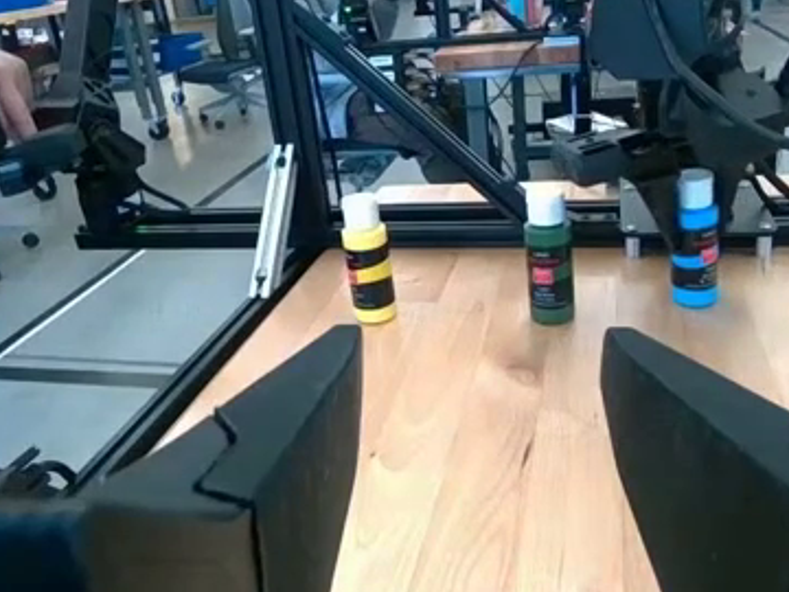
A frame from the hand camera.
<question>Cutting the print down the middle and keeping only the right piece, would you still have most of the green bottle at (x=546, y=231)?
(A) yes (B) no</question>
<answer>(A) yes</answer>
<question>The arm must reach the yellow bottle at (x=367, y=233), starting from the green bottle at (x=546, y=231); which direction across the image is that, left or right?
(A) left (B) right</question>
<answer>(A) left</answer>
